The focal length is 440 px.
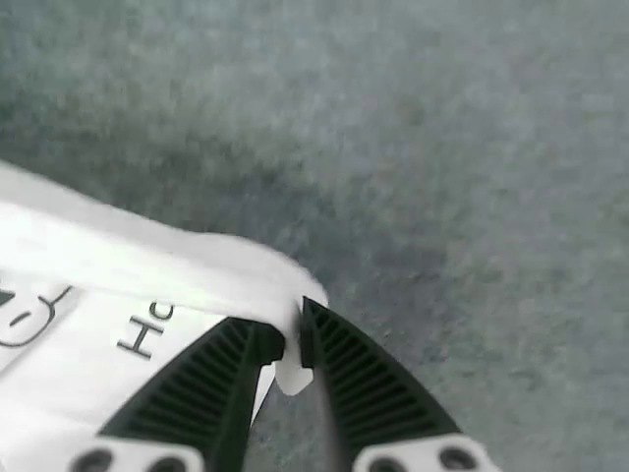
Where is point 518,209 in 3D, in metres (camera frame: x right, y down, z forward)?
(0.137, -0.019, 0.313)

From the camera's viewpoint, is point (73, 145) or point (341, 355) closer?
point (341, 355)

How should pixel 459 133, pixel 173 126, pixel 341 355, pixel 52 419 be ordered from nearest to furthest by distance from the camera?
pixel 341 355 → pixel 52 419 → pixel 173 126 → pixel 459 133

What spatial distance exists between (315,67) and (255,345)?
0.740 feet

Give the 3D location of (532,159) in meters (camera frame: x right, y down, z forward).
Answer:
(0.151, -0.056, 0.323)

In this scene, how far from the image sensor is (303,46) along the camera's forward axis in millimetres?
290

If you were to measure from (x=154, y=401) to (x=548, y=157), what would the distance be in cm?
32.5

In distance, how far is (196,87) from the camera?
0.875 ft

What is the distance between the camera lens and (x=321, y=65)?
292mm

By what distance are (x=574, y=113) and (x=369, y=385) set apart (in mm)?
331

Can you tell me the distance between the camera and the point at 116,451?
0.234ft

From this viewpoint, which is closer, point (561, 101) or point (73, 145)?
point (73, 145)

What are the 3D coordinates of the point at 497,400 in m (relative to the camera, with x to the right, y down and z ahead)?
(0.111, 0.105, 0.284)

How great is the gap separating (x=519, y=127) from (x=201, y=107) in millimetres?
224

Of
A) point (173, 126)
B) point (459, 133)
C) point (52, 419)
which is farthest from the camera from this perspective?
point (459, 133)

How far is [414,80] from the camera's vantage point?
1.013ft

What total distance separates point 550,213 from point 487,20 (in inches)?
5.99

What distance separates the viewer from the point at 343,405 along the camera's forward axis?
90 millimetres

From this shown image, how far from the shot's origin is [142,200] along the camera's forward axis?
0.25 m

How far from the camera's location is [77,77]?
0.25m

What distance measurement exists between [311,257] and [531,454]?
19.0 centimetres

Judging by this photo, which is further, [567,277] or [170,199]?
[567,277]

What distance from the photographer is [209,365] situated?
100mm
